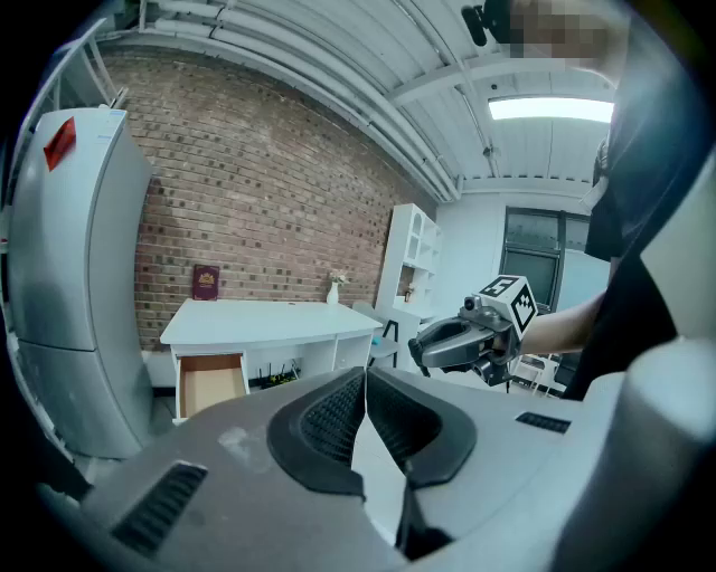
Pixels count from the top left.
> Is the brick wall near column 246, row 189 nearer to the point the photo was taken from than pixel column 368, row 187?
yep
> Looking from the camera, how much further away is pixel column 205, row 255 than pixel column 488, row 323? Answer in a sentence.
Depth-wise, pixel column 205, row 255 exceeds pixel column 488, row 323 by 637 mm.
> Estimate the real-world distance between pixel column 488, row 323 and the brick wall near column 246, row 189. Answer in a sentence.
Taking depth into account, pixel column 488, row 323 and the brick wall near column 246, row 189 are 1390 mm apart.
> Work out how far pixel column 408, row 269 is from the camera's viewpoint. Answer in a sentence.
Along the camera's viewing axis, pixel column 408, row 269 is 2269 mm out.
> What's the depth of pixel column 410, row 389 in this frame? Answer in a sentence.
The range from the camera to pixel column 410, row 389 is 70 mm.
